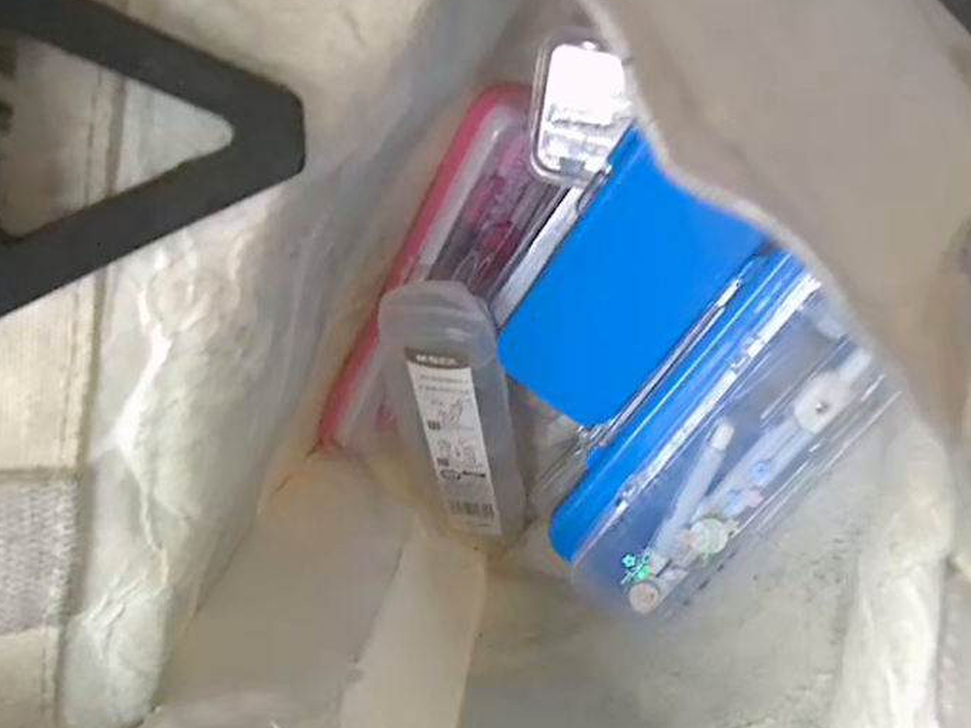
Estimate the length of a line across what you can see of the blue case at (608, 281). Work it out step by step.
Actual size ~ 4.9 cm
Endpoints: (563, 244), (679, 340)
Size in the image = sqrt((679 - 563)**2 + (340 - 244)**2) = 151 px
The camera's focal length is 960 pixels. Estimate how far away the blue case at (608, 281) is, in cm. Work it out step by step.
Depth = focal length * actual size / size in the image = 960 * 4.9 / 151 = 31.2 cm
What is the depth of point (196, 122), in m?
0.20
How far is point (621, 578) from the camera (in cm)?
35.3
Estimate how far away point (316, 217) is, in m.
0.23
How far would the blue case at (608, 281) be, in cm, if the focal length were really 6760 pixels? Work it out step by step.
Depth = focal length * actual size / size in the image = 6760 * 4.9 / 151 = 219.4 cm
